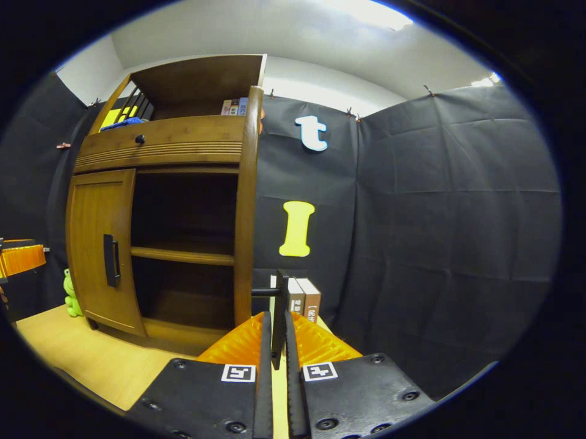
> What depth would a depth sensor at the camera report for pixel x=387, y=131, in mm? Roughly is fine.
871
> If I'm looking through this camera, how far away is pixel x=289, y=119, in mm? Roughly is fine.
988
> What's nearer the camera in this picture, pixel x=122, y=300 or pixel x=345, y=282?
pixel x=122, y=300
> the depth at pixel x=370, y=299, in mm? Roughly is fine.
873
